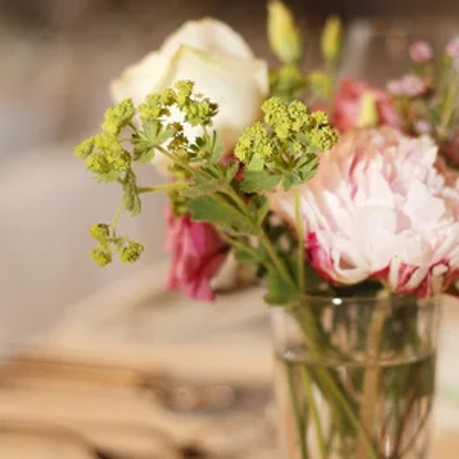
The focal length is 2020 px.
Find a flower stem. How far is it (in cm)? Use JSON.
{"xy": [369, 403], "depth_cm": 80.2}
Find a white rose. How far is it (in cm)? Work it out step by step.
Location: (207, 72)
Edges: (130, 65), (268, 89)
Size in pixels = √((268 − 130)² + (89 − 65)²) = 140 px
True size ≈ 5.4 cm
Depth = focal length × true size / size in pixels = 2020 × 5.4 / 140 = 77.9 cm
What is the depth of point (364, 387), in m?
0.801
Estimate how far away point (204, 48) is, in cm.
79.4
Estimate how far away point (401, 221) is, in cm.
75.0
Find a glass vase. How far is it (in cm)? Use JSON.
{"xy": [357, 433], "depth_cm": 80.2}
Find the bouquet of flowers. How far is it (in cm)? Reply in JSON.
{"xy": [315, 250], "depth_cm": 76.5}
